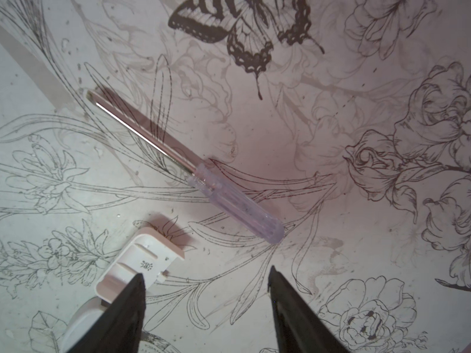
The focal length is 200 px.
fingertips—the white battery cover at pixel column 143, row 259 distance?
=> 2.4 inches
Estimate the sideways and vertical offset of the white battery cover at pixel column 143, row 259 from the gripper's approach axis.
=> left 1.7 inches, then down 1.0 inches
